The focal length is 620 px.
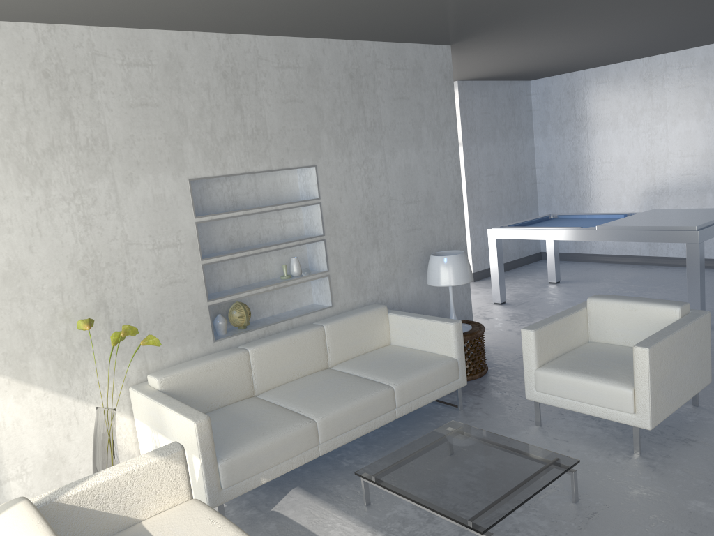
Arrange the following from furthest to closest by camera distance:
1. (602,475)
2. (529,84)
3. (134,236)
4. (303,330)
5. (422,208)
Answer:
(529,84), (422,208), (303,330), (134,236), (602,475)

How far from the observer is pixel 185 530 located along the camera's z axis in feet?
7.57

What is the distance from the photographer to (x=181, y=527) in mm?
2331

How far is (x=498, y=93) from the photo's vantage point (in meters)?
8.05

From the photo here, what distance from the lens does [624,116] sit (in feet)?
25.0

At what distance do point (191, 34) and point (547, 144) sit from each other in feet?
20.0

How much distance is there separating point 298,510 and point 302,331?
1.16 metres

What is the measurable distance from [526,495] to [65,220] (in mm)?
2575

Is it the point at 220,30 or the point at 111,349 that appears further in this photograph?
the point at 220,30

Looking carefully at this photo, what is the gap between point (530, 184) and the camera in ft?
28.3

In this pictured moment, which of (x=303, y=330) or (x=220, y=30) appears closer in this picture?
(x=220, y=30)

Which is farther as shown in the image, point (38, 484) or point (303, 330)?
point (303, 330)

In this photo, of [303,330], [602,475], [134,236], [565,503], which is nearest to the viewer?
[565,503]

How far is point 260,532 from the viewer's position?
291 cm

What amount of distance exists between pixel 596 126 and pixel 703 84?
4.31ft

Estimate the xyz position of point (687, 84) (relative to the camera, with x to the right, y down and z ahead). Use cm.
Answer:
(375, -208, 701)

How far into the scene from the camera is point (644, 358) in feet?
10.2

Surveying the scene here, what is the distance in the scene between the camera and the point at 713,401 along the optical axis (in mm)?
3748

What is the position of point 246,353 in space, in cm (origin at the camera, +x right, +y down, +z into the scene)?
(-65, 50, 363)

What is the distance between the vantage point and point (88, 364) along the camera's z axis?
10.7 feet

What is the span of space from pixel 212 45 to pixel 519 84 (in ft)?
18.7

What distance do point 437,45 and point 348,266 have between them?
6.35ft

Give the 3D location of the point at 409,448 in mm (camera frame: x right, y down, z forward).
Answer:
(270, 926, 3177)
